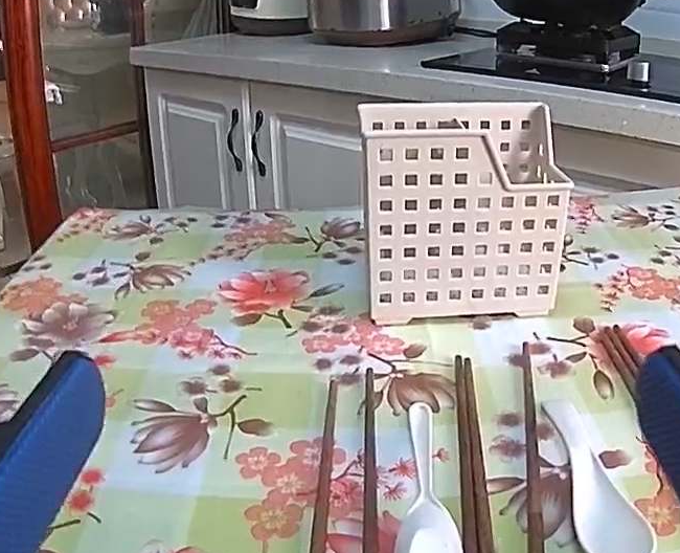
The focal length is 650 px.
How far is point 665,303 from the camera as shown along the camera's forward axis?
48.3 centimetres

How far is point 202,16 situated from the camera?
1.745 meters

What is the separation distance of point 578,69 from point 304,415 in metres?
0.798

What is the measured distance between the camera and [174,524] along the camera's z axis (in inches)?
12.18

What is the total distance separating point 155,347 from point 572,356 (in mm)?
297

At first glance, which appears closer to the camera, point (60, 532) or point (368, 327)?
point (60, 532)

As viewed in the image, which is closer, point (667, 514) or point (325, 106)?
point (667, 514)

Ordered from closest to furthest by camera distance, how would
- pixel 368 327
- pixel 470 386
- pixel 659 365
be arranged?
pixel 659 365 → pixel 470 386 → pixel 368 327

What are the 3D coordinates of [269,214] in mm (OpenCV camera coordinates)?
(-75, -65, 683)

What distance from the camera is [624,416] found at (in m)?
0.369

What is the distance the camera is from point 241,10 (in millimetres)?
1473

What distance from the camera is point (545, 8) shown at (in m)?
0.955

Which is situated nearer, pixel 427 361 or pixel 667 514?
pixel 667 514

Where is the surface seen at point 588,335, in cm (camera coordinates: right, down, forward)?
(18.1, 4.8, 45.2)

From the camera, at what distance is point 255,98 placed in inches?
47.17

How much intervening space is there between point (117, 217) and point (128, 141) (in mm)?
1077

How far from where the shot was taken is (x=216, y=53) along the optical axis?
4.176 ft

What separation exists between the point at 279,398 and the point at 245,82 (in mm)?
920

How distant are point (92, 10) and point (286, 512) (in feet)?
4.897

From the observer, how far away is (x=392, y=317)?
0.477 m

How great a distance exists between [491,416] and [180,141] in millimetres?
1192

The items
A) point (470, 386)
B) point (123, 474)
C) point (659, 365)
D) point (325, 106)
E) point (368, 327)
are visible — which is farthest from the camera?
point (325, 106)

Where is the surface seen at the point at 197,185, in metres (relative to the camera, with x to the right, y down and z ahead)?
(-0.324, -0.199, 1.430)
